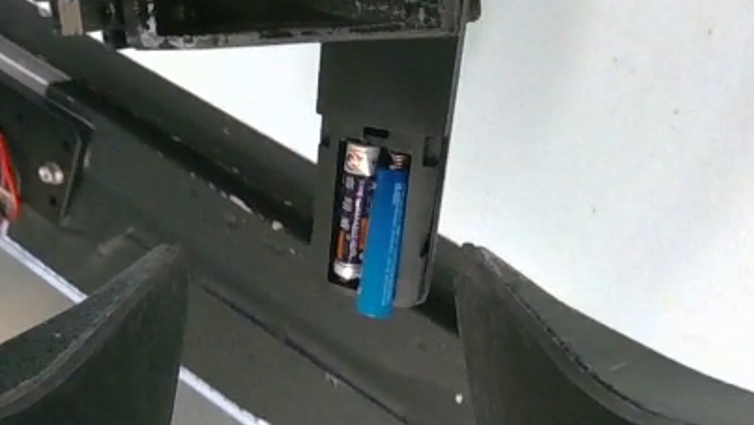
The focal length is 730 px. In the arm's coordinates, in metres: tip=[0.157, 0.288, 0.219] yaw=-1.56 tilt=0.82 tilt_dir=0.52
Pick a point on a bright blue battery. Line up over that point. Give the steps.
Bright blue battery: pixel (386, 225)
Where the gripper would land: (432, 197)
Error right in the picture ~ -0.012 m
Error up in the picture ~ -0.008 m
Picture right, in the arm's axes = (cos(yaw), sin(yaw)) = (cos(-1.56), sin(-1.56)) = (0.011, -1.000)
Picture up, in the arm's axes = (-sin(yaw), cos(yaw)) = (1.000, 0.011)
Move = error right * picture right + error up * picture up = -0.012 * (0.011, -1.000) + (-0.008) * (1.000, 0.011) = (-0.008, 0.012) m
Target = tip + move = (0.157, 0.288) + (-0.008, 0.012) = (0.149, 0.300) m
Length of the move = sqrt((-0.008)**2 + 0.012**2) = 0.014 m
Lined up before the move (within 0.02 m)? 0.014 < 0.02, so yes
